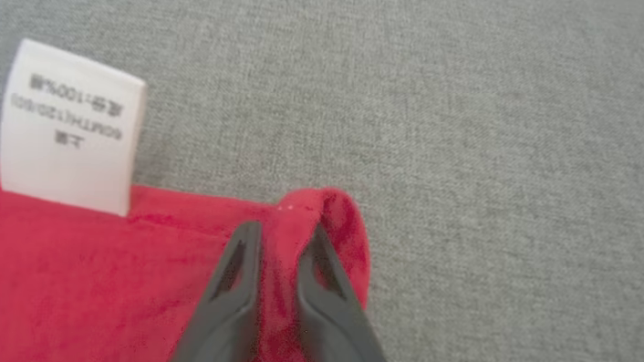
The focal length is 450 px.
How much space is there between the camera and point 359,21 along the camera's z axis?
0.176 m

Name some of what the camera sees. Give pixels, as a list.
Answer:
- red hem (338, 224)

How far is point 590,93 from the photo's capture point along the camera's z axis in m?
0.163

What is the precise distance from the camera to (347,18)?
0.176 meters

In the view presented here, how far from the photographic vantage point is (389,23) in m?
0.176
